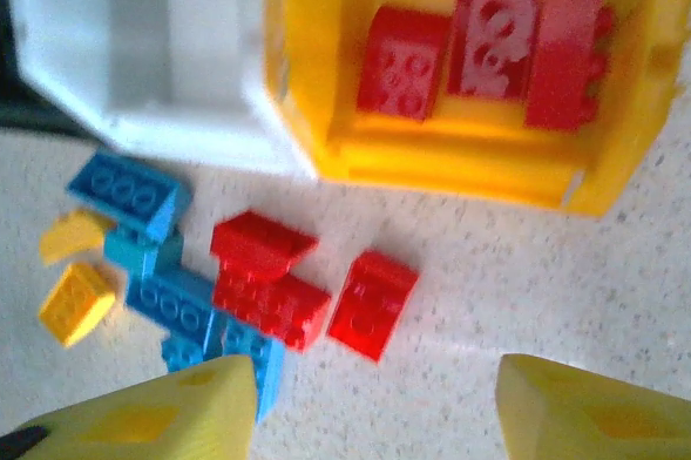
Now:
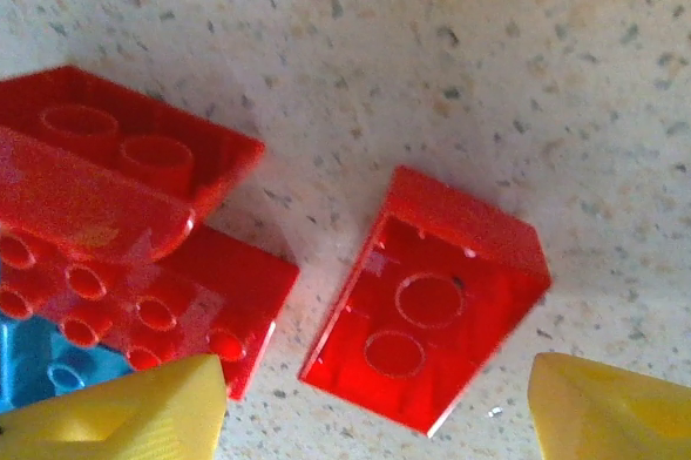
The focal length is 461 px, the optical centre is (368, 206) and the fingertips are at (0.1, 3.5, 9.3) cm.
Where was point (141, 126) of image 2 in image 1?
[272, 233]
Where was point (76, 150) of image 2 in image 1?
[253, 239]
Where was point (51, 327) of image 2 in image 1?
[227, 317]
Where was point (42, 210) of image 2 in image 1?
[239, 260]
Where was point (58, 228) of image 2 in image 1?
[243, 267]
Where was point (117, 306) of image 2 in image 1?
[257, 304]
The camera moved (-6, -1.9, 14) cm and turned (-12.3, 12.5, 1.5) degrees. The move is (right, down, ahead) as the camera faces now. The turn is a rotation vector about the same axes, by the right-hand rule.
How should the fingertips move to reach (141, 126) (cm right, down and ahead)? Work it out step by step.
In image 1: (272, 233)
Lens distortion: small
With the camera's turn undone = (272, 233) rotated by (12.3, -12.5, -1.5) degrees = (158, 135)
Disparity in x = 158 - 141 = 17 px
Pixels from centre = 158 - 368 = -210 px
Depth = (focal length * move right - pixels from centre * move ahead) / disparity = (461 * (-6) - (-210) * 14) / 17 = (-2766 - (-2940)) / 17 = 174 / 17 = 10.2 cm
Right of the camera = (x - centre x) * depth / focal length = (141 - 368) * 10.2 / 461 = -5.0 cm
Down from the camera = (y - centre y) * depth / focal length = (126 - 206) * 10.2 / 461 = -1.8 cm
From the fingertips = (right, down, depth) - fingertips = (-5.0, -1.8, 10.2) - (0.1, 3.5, 9.3) = (-5.1, -5.3, 0.9) cm
If I closed now, would that point be between the fingertips? no
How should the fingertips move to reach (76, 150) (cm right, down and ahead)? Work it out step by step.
In image 1: (253, 239)
Lens distortion: small
With the camera's turn undone = (253, 239) rotated by (12.3, -12.5, -1.5) degrees = (136, 142)
Disparity in x = 136 - 76 = 60 px
Pixels from centre = 136 - 368 = -232 px
Depth = (focal length * move right - pixels from centre * move ahead) / disparity = (461 * (-6) - (-232) * 14) / 60 = (-2766 - (-3248)) / 60 = 482 / 60 = 8.0 cm
Right of the camera = (x - centre x) * depth / focal length = (76 - 368) * 8.0 / 461 = -5.1 cm
Down from the camera = (y - centre y) * depth / focal length = (150 - 206) * 8.0 / 461 = -1.0 cm
From the fingertips = (right, down, depth) - fingertips = (-5.1, -1.0, 8.0) - (0.1, 3.5, 9.3) = (-5.2, -4.5, -1.3) cm
If I closed now, would that point be between the fingertips? no
